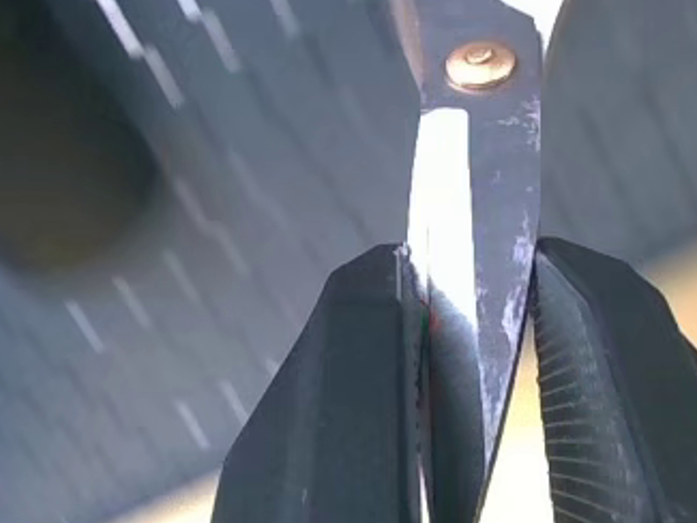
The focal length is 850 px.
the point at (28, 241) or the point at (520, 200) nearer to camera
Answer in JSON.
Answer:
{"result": "point at (520, 200)"}
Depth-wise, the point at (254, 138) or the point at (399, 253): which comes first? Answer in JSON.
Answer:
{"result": "point at (399, 253)"}
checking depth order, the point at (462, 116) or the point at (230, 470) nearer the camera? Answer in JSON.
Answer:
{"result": "point at (230, 470)"}
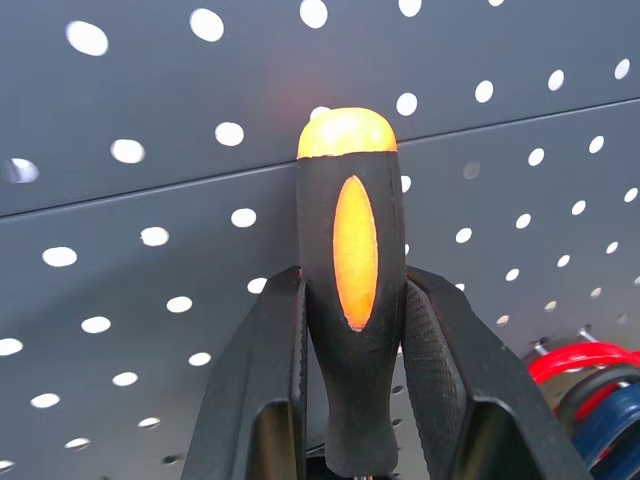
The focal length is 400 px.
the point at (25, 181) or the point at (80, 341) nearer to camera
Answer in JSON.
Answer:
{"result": "point at (25, 181)"}
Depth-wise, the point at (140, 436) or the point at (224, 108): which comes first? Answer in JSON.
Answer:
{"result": "point at (224, 108)"}
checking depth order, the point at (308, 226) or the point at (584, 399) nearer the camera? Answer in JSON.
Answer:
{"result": "point at (308, 226)"}
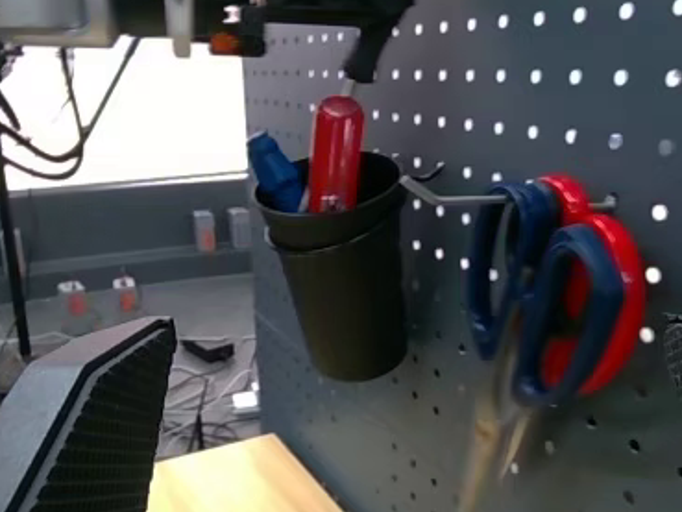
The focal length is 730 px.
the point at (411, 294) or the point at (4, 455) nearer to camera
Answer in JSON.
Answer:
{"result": "point at (4, 455)"}
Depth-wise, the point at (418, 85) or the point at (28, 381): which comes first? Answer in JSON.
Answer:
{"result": "point at (28, 381)"}
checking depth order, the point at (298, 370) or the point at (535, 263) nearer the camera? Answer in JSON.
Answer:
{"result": "point at (535, 263)"}
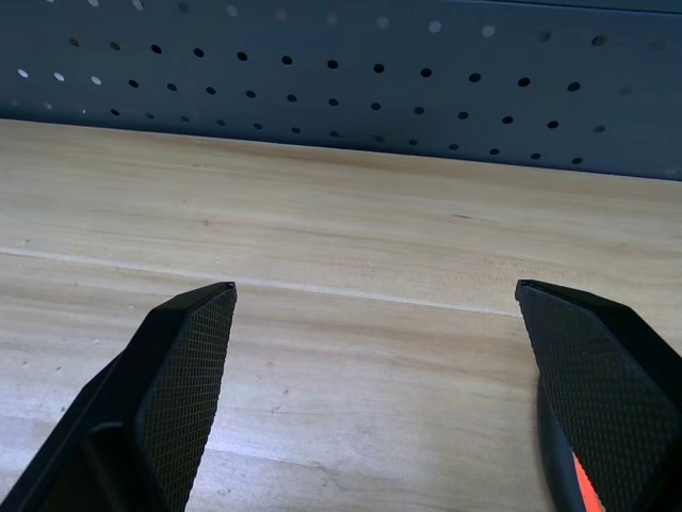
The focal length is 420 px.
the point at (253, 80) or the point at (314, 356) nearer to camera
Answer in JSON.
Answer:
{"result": "point at (314, 356)"}
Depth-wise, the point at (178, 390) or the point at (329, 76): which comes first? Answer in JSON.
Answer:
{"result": "point at (178, 390)"}
